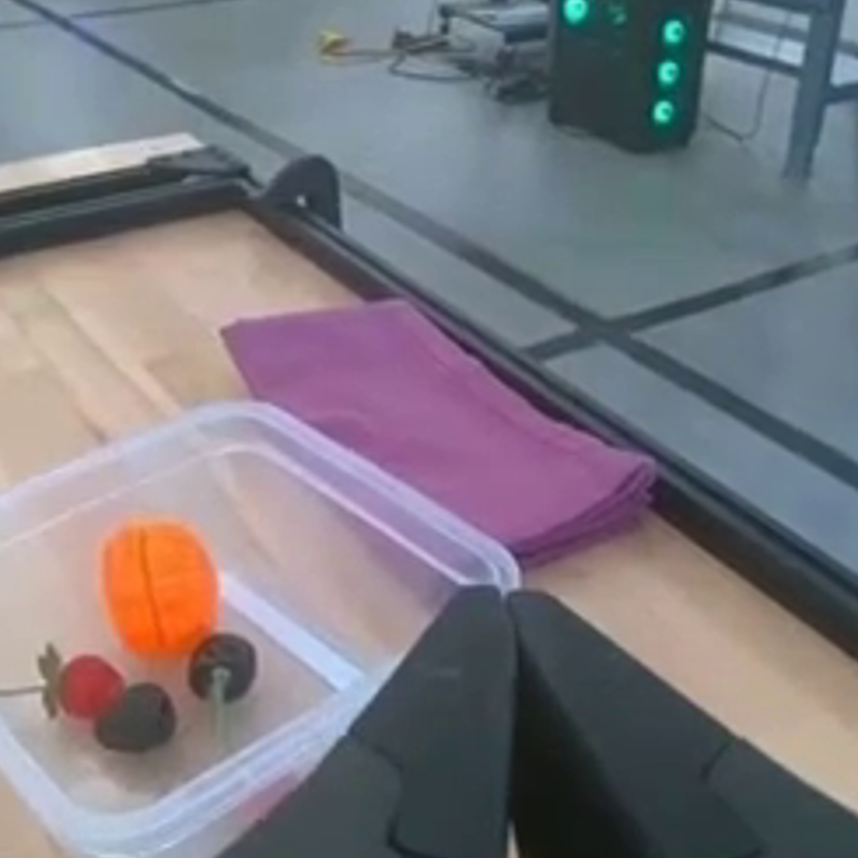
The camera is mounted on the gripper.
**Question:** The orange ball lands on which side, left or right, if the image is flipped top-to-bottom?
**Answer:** left

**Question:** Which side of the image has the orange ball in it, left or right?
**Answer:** left

